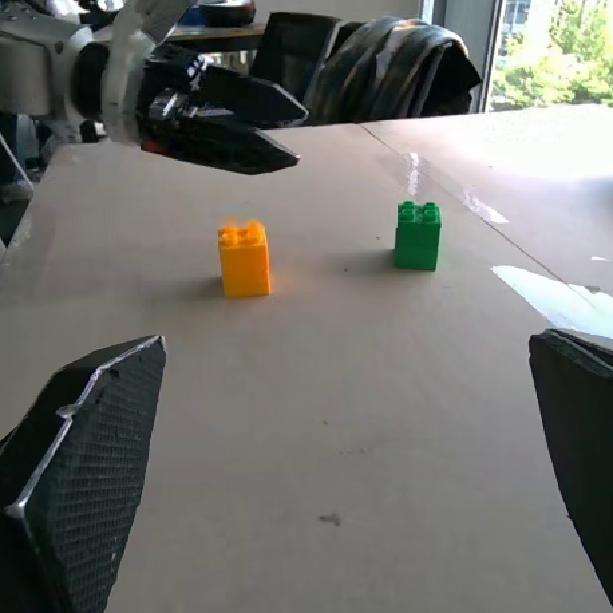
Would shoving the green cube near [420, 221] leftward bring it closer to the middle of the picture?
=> Yes.
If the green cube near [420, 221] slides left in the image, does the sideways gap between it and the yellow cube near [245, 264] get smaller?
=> Yes.
